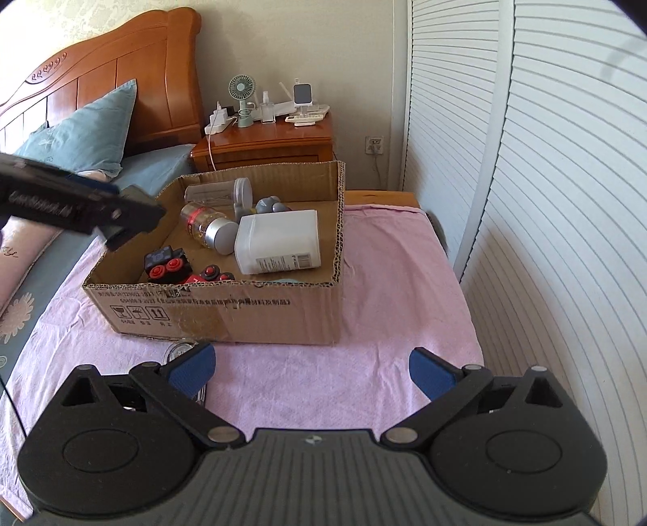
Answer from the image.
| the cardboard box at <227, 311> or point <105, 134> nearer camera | the cardboard box at <227, 311> |
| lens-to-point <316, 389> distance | 9.4 inches |
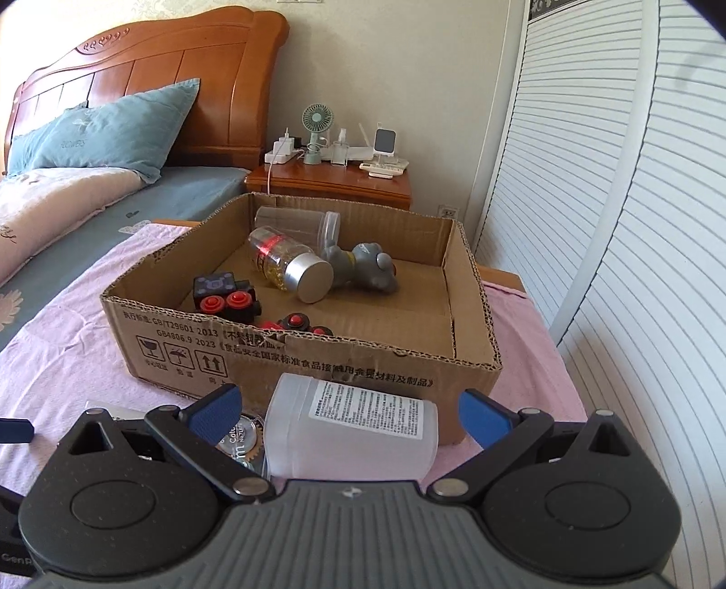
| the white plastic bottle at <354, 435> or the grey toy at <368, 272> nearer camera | the white plastic bottle |
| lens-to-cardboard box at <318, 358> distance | 6.8 inches |
